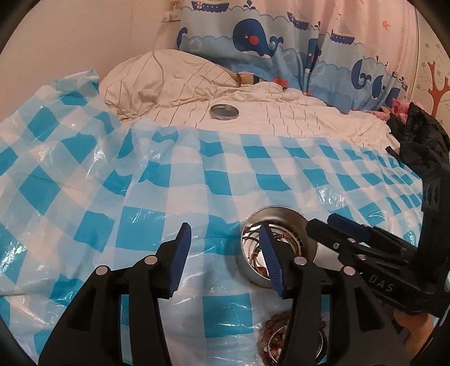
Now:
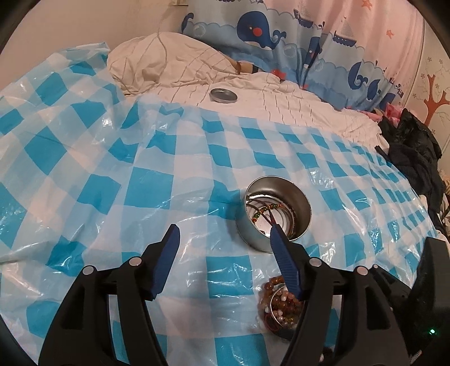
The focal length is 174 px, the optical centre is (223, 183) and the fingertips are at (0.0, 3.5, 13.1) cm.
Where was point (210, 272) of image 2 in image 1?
[206, 312]
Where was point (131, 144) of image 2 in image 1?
[127, 175]
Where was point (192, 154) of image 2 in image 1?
[187, 185]
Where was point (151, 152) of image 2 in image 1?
[143, 186]
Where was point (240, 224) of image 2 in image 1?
[240, 260]
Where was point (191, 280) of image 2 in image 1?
[187, 320]
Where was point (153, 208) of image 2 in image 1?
[145, 250]
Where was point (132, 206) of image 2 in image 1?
[123, 248]
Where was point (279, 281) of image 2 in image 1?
[281, 318]
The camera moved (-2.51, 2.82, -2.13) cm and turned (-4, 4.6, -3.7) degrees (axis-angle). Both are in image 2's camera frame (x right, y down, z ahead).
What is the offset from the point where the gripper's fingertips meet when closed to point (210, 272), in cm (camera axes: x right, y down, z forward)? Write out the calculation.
In image 1: (206, 312)
Lens distortion: too large to triangulate
Estimated depth ≈ 18.4 cm
Right of the camera ≈ -1.5 cm
Down from the camera ≈ 10.4 cm
From the fingertips = (right, down, depth) − fingertips = (-1.5, 10.4, 18.4) − (0.0, 3.5, 13.1) = (-1.5, 6.9, 5.3) cm
Would closing now pinch that exact spot? no
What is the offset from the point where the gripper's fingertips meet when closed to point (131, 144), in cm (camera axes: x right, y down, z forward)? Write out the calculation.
In image 1: (127, 175)
Lens distortion: large, but it has little effect on this depth
Corrected for the turn = (127, 175) rotated by (4, -4.6, 3.7) degrees = (108, 155)
Shift in x = 108 − 131 = -23 px
Pixels from centre = 108 − 223 = -115 px
Depth = (focal length × move right − pixels from centre × move ahead) ÷ shift = (174 × (-2.51) − (-115) × (-2.13)) ÷ (-23) = (-436.74 − 244.95) ÷ (-23) = -681.69 ÷ (-23) = 29.6 cm
Right of the camera ≈ -17.7 cm
Down from the camera ≈ -7.6 cm
From the fingertips = (right, down, depth) − fingertips = (-17.7, -7.6, 29.6) − (0.0, 3.5, 13.1) = (-17.7, -11.1, 16.5) cm
Would closing now pinch that exact spot? no
